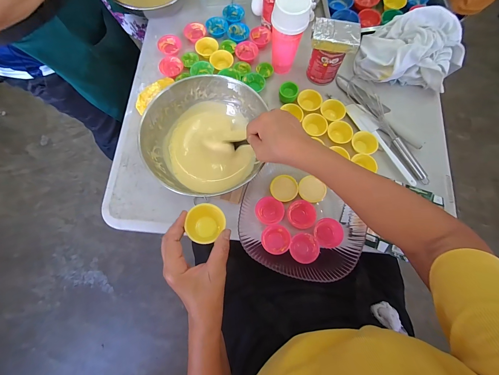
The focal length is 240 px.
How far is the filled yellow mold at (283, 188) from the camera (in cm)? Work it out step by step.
Opposite edges: (269, 188), (298, 188)
True span ≈ 6.0 cm
Apparent span = 298 - 269 = 29 px
Depth = focal length · true span / apparent span = 240 · 6.0 / 29 = 49.7 cm
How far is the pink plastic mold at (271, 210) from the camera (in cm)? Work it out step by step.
Opposite edges: (254, 210), (284, 210)
True span ≈ 6.1 cm
Apparent span = 284 - 254 = 30 px
Depth = focal length · true span / apparent span = 240 · 6.1 / 30 = 48.8 cm
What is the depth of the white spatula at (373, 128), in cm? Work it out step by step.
Opposite edges: (345, 105), (417, 183)
True span ≈ 23.8 cm
Apparent span = √((417 - 345)² + (183 - 105)²) = 106 px
Depth = focal length · true span / apparent span = 240 · 23.8 / 106 = 53.9 cm
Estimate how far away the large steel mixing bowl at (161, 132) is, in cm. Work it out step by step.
Opposite edges: (145, 111), (267, 110)
True span ≈ 24.9 cm
Apparent span = √((267 - 145)² + (111 - 110)²) = 122 px
Depth = focal length · true span / apparent span = 240 · 24.9 / 122 = 49.0 cm
